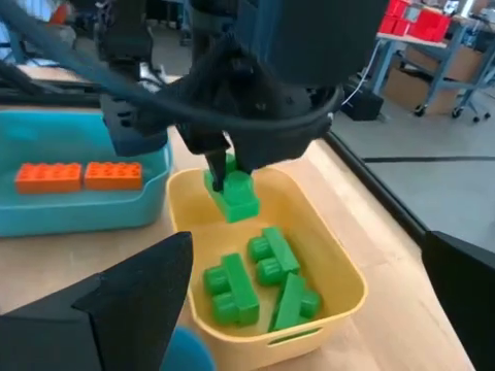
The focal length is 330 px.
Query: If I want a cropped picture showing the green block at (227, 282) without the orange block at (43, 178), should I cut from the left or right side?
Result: Left
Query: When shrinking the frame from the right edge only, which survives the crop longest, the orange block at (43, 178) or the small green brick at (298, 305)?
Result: The orange block
